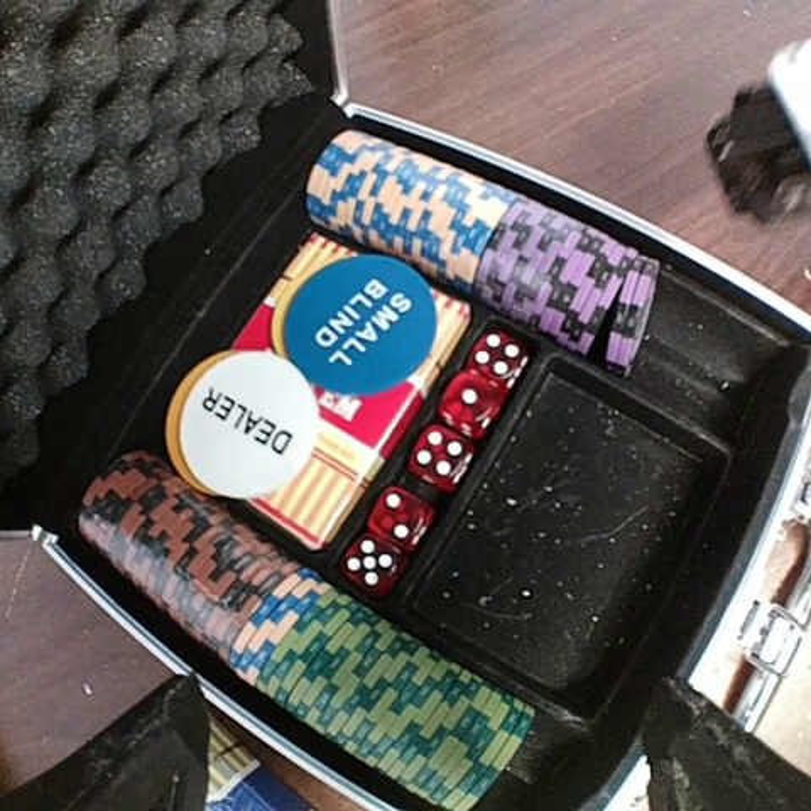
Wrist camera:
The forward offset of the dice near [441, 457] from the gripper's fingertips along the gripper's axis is 9.5 centimeters.
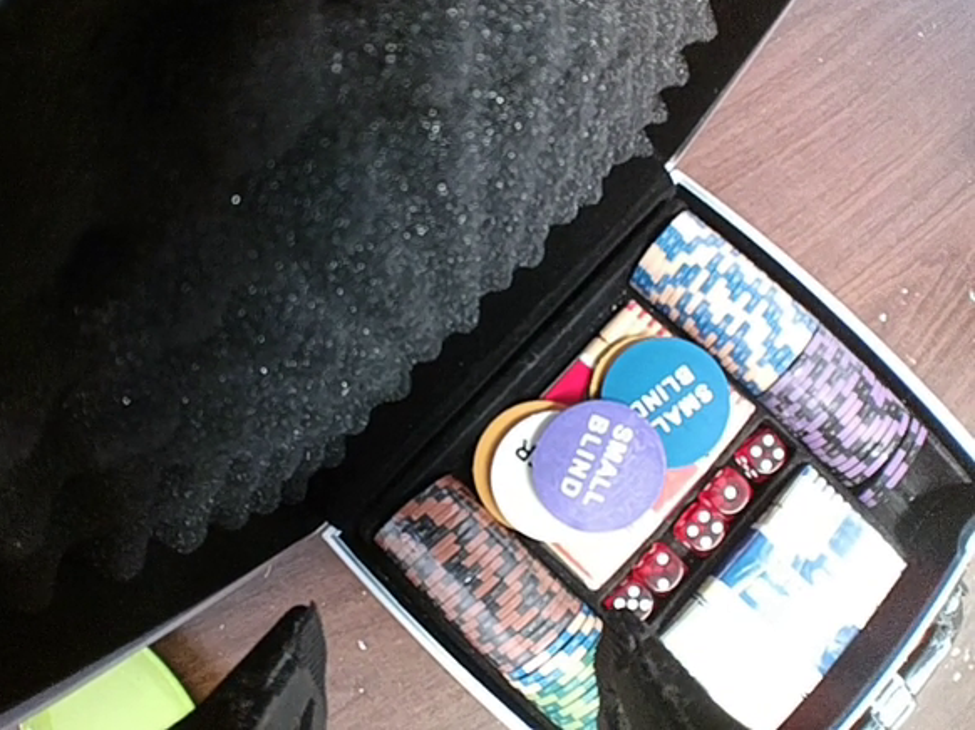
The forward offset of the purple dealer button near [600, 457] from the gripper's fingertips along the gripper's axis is 9.1 centimeters.
